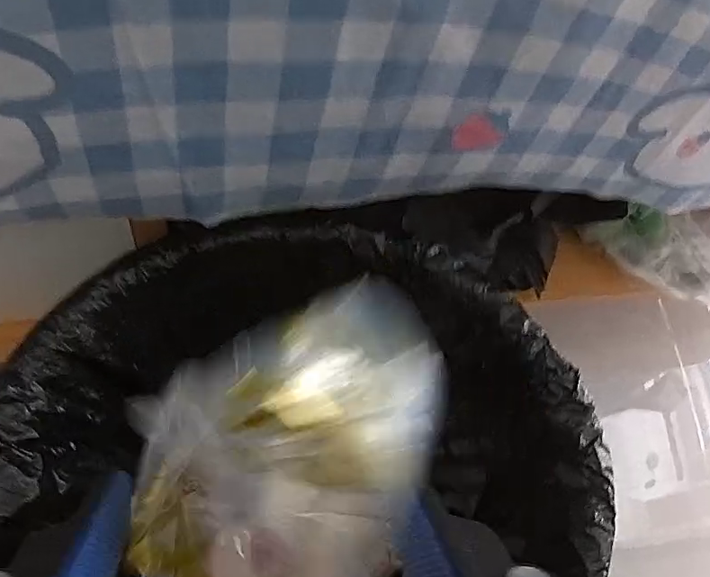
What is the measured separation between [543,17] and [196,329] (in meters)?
0.210

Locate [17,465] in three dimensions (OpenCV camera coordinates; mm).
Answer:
(-133, 69, 182)

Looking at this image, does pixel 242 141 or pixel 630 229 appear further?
pixel 630 229

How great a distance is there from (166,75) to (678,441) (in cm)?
65.8

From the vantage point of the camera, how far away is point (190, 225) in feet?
0.803

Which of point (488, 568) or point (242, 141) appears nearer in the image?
point (488, 568)

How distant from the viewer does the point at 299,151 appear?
0.182 meters

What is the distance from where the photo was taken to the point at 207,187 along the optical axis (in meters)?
0.186

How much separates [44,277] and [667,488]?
63.7 centimetres

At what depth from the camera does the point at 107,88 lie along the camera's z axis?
0.448 ft

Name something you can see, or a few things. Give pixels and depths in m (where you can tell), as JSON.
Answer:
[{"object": "bin", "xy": [576, 419], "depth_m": 0.237}, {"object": "crinkled clear plastic bag", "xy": [288, 500]}]

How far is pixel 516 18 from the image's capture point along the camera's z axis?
0.148 m

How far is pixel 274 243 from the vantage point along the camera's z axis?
25.1 centimetres

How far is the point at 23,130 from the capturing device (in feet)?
0.455

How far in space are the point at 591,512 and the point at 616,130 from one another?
164mm

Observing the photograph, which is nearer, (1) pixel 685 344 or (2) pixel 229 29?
(2) pixel 229 29

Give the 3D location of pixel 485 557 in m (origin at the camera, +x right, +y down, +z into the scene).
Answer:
(0.024, 0.045, 0.086)

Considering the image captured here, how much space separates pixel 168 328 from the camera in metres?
0.255
